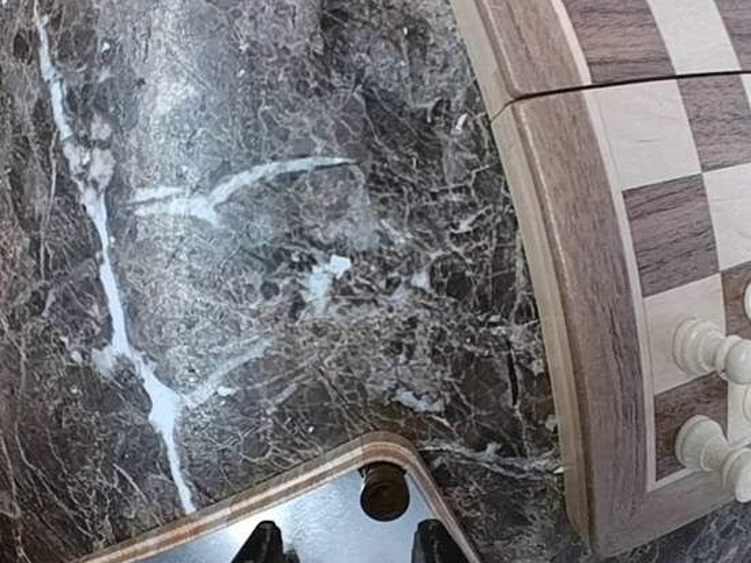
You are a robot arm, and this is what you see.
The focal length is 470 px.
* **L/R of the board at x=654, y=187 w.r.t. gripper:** right
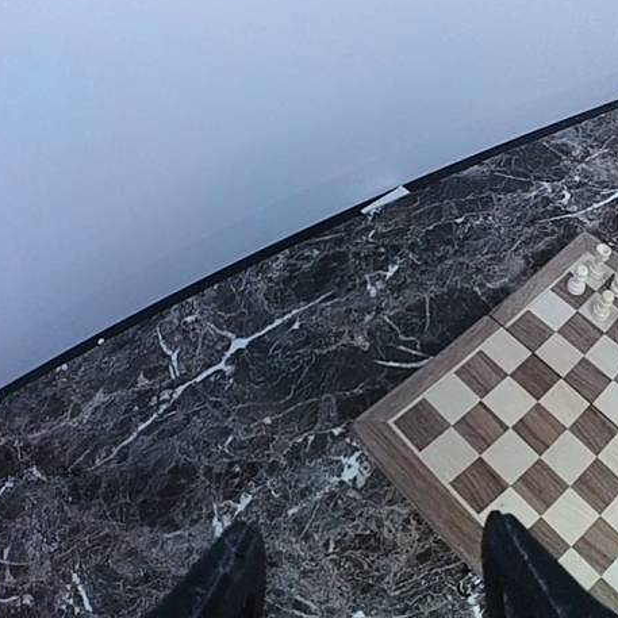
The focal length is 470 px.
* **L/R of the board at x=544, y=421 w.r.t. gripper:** right
